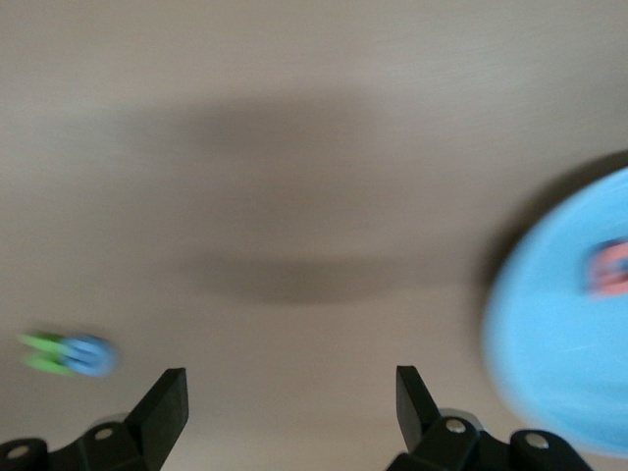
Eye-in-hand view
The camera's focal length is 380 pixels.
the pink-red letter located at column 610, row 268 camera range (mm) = 225
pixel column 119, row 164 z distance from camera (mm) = 245
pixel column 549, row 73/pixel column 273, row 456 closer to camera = pixel column 549, row 73
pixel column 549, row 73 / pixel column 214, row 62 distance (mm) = 187
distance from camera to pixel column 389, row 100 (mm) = 216
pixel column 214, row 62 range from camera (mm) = 219
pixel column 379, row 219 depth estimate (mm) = 239
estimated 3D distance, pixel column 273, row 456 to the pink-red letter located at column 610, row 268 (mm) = 282
